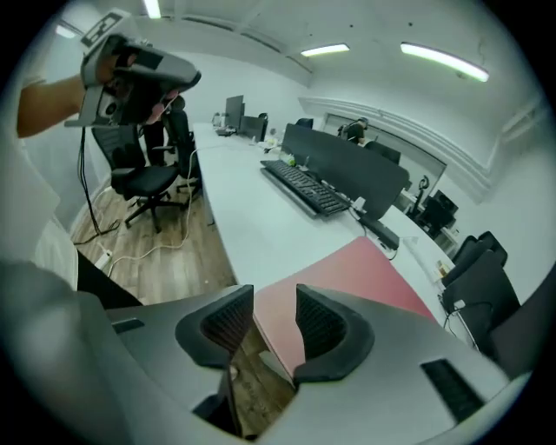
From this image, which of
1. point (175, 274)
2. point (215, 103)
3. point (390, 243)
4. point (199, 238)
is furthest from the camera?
point (215, 103)

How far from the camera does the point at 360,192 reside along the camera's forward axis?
52.0 cm

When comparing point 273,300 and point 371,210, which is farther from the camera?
point 371,210

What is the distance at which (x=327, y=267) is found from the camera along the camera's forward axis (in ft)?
0.878

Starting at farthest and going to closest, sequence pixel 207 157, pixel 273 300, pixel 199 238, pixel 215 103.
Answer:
pixel 215 103, pixel 199 238, pixel 207 157, pixel 273 300

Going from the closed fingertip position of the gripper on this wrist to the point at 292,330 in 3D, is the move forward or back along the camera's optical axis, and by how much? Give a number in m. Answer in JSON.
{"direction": "forward", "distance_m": 0.055}

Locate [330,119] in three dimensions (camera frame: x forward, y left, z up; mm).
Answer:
(3369, -1706, 3168)

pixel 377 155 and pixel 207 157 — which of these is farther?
pixel 207 157

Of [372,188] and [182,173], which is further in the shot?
[182,173]

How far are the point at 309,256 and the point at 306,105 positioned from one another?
5.243 meters

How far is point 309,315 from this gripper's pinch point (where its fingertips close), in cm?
4.4

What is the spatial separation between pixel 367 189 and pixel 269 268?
0.527 m

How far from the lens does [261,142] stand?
3.537 ft

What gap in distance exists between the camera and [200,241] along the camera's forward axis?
1.060m

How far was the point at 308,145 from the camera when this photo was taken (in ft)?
2.312

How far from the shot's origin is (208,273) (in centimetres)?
87.2

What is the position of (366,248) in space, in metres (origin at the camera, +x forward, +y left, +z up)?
(0.348, -0.272, -0.086)

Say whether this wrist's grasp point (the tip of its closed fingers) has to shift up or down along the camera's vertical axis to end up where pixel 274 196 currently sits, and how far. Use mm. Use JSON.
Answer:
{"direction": "up", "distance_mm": 132}

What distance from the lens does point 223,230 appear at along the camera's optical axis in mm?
280

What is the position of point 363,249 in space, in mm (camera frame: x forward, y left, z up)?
(342, -258, -86)

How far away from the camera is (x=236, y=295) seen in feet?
0.266

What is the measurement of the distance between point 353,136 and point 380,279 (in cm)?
264.9

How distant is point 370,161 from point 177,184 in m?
2.125

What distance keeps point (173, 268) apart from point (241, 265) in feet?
3.153

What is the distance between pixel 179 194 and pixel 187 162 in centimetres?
57.1

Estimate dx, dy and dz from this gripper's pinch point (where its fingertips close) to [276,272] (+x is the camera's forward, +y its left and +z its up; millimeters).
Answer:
(128, -7, -45)

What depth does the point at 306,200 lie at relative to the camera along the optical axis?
1.377ft
